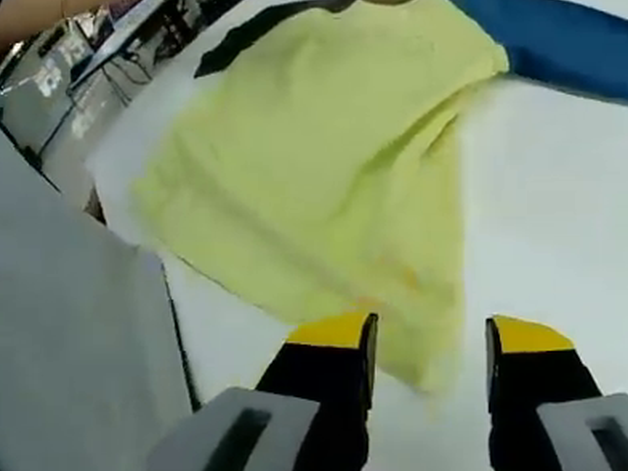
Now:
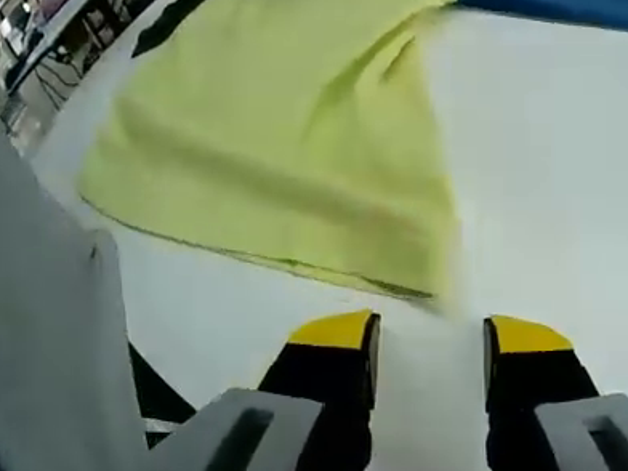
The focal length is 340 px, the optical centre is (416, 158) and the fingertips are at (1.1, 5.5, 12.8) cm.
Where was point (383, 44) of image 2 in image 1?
[425, 122]
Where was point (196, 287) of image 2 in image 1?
[225, 326]
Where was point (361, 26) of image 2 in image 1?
[408, 93]
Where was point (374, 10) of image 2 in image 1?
[423, 74]
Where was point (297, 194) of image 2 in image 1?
[323, 270]
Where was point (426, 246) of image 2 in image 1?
[432, 346]
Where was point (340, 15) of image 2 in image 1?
[388, 78]
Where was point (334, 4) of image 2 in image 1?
[386, 59]
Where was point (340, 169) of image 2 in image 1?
[366, 254]
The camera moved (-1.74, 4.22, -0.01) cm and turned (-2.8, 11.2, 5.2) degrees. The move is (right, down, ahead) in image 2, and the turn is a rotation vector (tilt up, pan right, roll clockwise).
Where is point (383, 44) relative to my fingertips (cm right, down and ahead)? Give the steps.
Same point in image 1: (425, 122)
Lens distortion: small
Without the rotation = (425, 122) rotated by (2.8, -11.2, -5.2) degrees = (354, 107)
Disparity in y = 107 - 44 = 63 px
Pixels from centre = 107 - 158 = -51 px
Depth = (focal length * move down - pixels from centre * move ahead) / disparity = (340 * 4.22 - (-51) * (-0.01)) / 63 = (1434.8 - 0.51) / 63 = 1434.29 / 63 = 22.8 cm
Right of the camera ~ -2.3 cm
Down from the camera ~ -8.0 cm
From the fingertips = (right, down, depth) - fingertips = (-2.3, -8.0, 22.8) - (1.1, 5.5, 12.8) = (-3.4, -13.5, 10.0) cm
If I closed now, would that point be between the fingertips? no
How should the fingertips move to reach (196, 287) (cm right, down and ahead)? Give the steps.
Same point in image 1: (225, 326)
Lens distortion: too large to triangulate
Estimated depth ~ 14.3 cm
Right of the camera ~ -11.7 cm
Down from the camera ~ 6.8 cm
From the fingertips = (right, down, depth) - fingertips = (-11.7, 6.8, 14.3) - (1.1, 5.5, 12.8) = (-12.8, 1.3, 1.5) cm
If I closed now, would that point be between the fingertips? no
